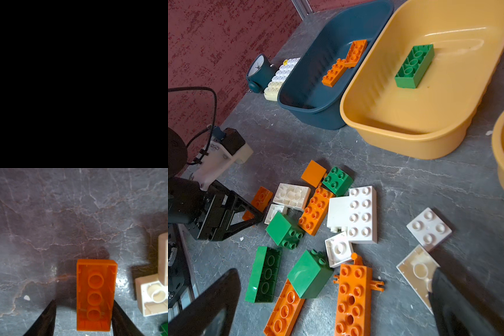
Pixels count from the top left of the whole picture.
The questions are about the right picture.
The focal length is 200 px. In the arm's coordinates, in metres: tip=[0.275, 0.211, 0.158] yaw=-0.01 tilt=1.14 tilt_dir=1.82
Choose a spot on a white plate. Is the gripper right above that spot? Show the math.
White plate: pixel (417, 272)
Where the gripper would land: (400, 300)
Offset right in the picture ≈ 0.025 m
Offset up in the picture ≈ 0.020 m
Picture right, in the arm's axes = (cos(yaw), sin(yaw)) = (cos(-0.01), sin(-0.01)) = (1.000, -0.010)
Picture up, in the arm's axes = (-sin(yaw), cos(yaw)) = (0.010, 1.000)
Move = offset right × picture right + offset up × picture up = 0.025 × (1.000, -0.010) + 0.020 × (0.010, 1.000) = (0.025, 0.020) m
Goal = tip + move = (0.275, 0.211) + (0.025, 0.020) = (0.300, 0.231) m
Distance to move = √(0.025² + 0.020²) = 0.032 m
Lined up (within 0.02 m)? 0.032 ≥ 0.02, so no
